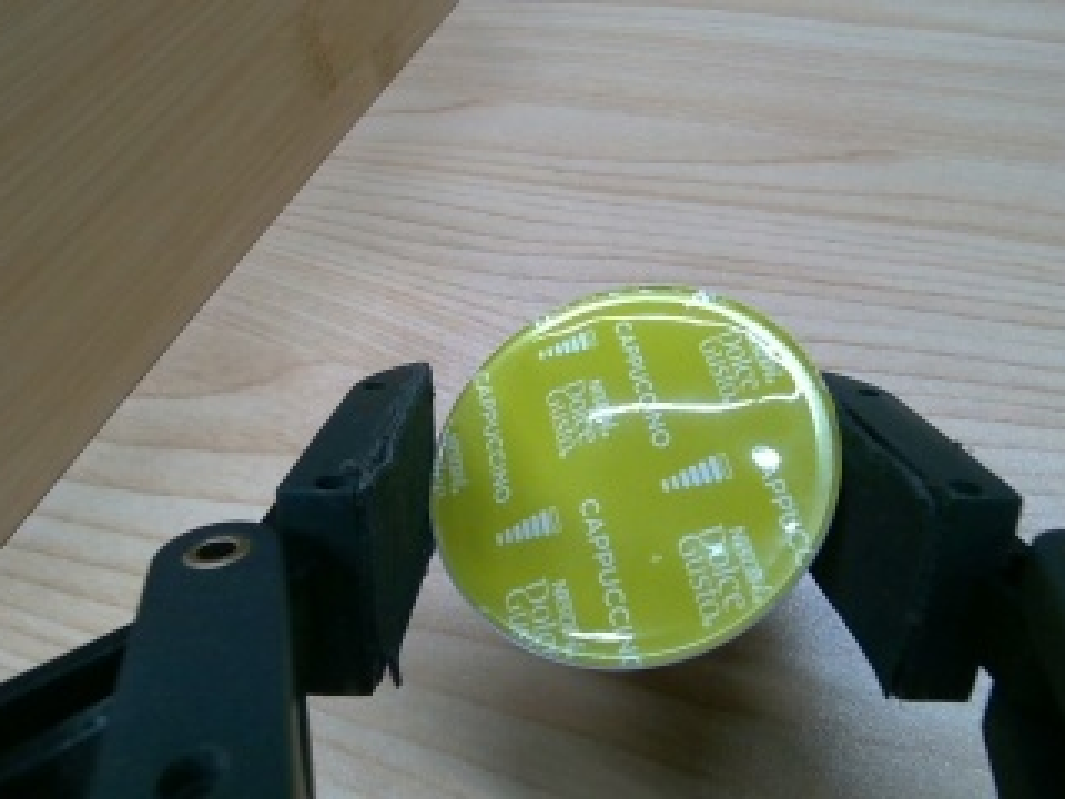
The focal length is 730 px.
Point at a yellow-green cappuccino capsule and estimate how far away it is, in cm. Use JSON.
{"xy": [637, 471], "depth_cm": 7.8}
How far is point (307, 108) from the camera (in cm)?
19.5
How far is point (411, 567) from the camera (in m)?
0.083
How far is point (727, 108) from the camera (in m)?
0.193
